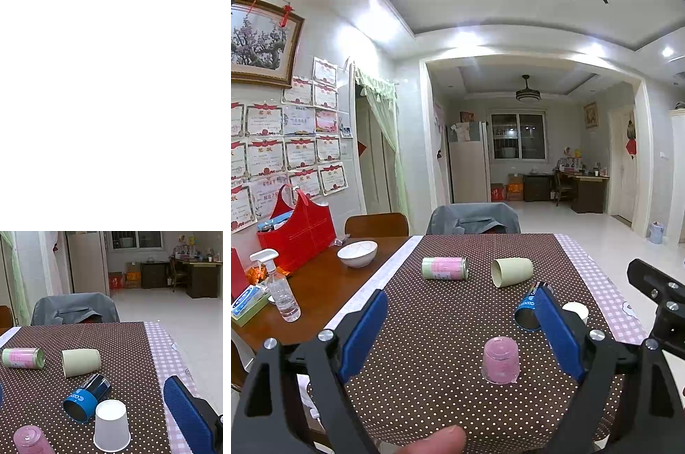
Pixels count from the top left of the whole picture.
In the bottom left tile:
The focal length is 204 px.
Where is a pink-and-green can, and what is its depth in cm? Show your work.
Location: (23, 357)
Endpoints: (22, 368), (23, 347)
Span in pixels = √((23 - 22)² + (368 - 347)²) = 21 px
Physical span ≈ 6.7 cm
Distance = focal length · physical span / span in pixels = 204 · 6.7 / 21 = 65.1 cm
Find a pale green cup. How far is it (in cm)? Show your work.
Location: (81, 361)
Endpoints: (62, 364), (100, 360)
Span in pixels = √((100 - 62)² + (364 - 360)²) = 38 px
Physical span ≈ 10.9 cm
Distance = focal length · physical span / span in pixels = 204 · 10.9 / 38 = 58.5 cm
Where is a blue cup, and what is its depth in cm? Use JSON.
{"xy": [87, 397], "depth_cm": 39.7}
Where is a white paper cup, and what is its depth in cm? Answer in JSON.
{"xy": [111, 430], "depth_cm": 30.9}
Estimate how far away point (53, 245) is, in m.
2.801
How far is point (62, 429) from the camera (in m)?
0.387
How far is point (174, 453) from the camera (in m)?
0.286
